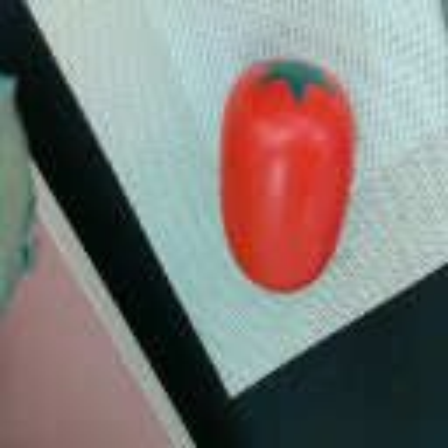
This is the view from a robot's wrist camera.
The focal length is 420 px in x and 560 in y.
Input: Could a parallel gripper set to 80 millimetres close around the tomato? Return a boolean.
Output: True
